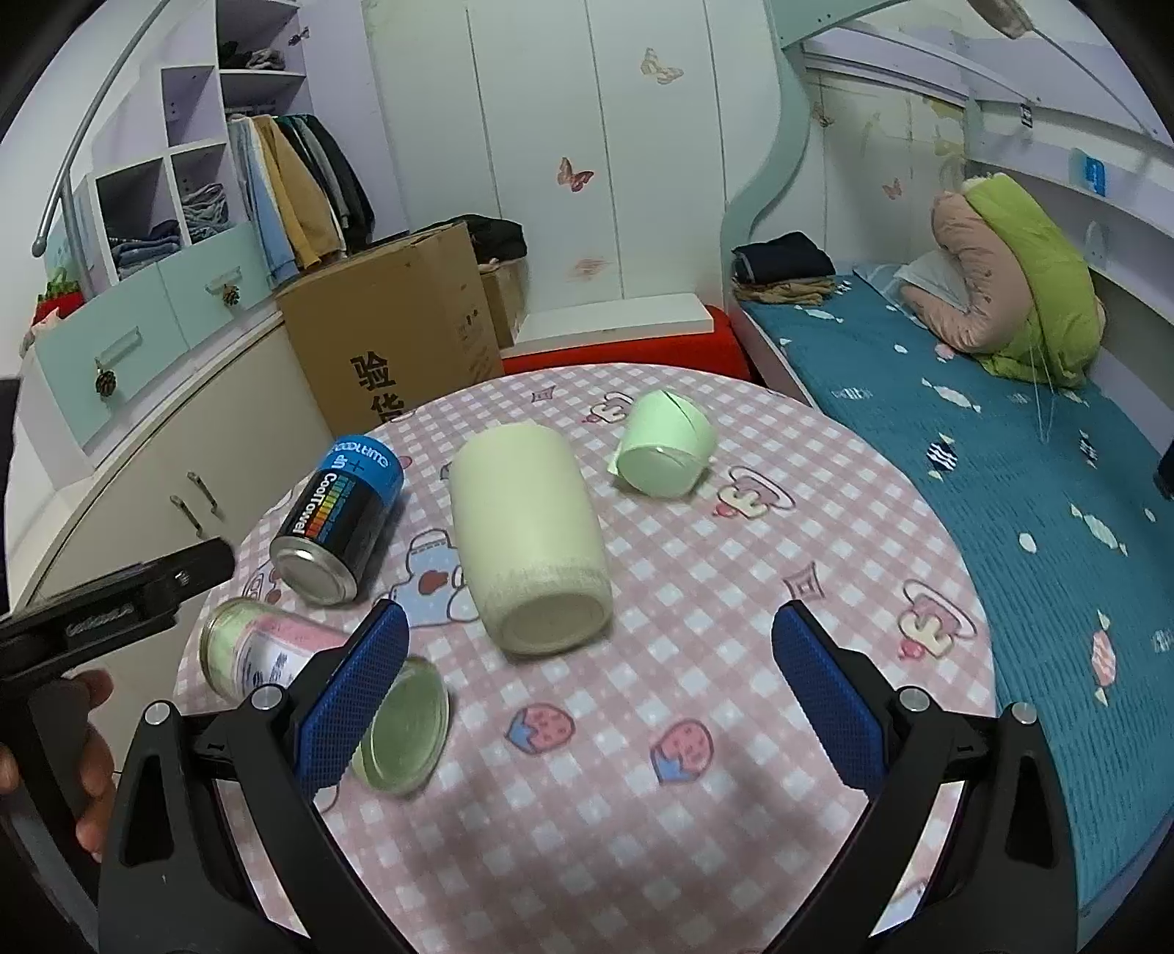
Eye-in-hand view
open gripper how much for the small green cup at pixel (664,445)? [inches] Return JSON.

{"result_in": 2.2}

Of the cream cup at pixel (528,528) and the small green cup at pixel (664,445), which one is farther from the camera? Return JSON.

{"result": "small green cup"}

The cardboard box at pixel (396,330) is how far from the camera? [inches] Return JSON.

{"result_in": 36.7}

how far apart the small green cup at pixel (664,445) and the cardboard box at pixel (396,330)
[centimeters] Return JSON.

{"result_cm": 87.9}

